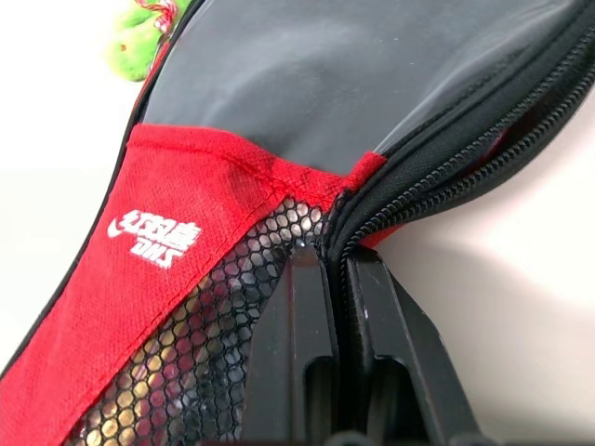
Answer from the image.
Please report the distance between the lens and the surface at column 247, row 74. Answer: I'd estimate 13.3cm.
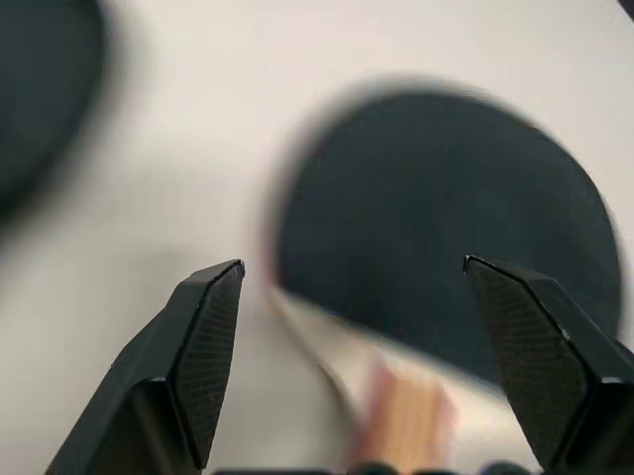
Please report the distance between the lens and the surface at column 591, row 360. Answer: I'd estimate 6.1cm.
